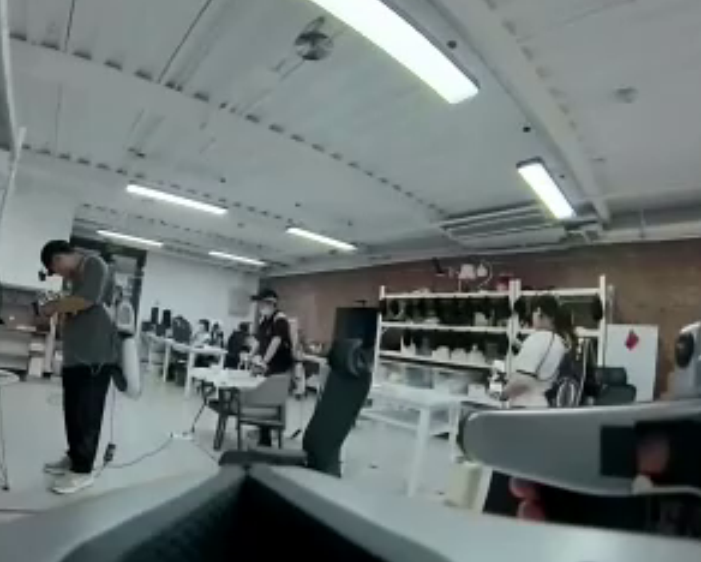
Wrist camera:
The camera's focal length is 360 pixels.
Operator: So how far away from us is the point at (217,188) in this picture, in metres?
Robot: around 3.966 m
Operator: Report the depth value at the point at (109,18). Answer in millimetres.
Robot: around 1494 mm
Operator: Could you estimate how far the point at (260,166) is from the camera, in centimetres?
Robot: around 341.9 cm
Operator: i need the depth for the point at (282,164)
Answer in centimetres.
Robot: around 335.5 cm
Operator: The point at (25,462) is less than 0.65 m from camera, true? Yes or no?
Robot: no
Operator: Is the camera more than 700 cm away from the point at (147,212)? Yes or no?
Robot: no
